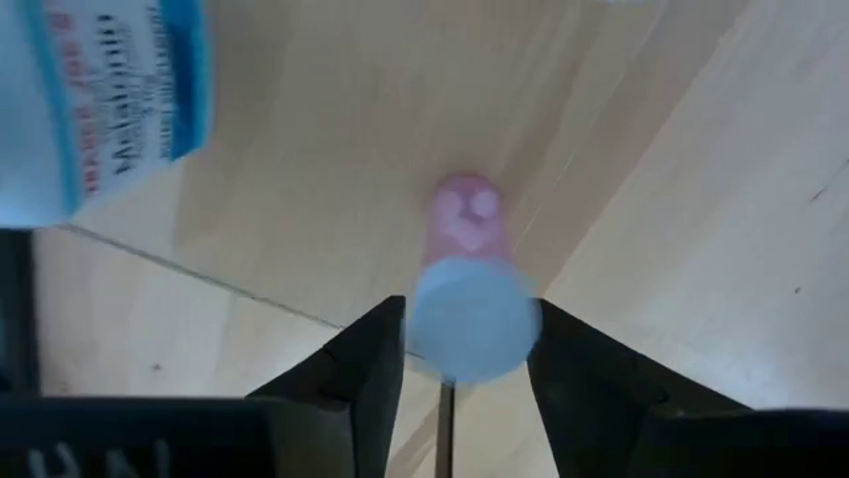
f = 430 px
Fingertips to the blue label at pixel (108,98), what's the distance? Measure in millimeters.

The blue label at pixel (108,98) is 94 millimeters away.

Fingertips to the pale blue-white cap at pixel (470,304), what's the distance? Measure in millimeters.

The pale blue-white cap at pixel (470,304) is 20 millimeters away.

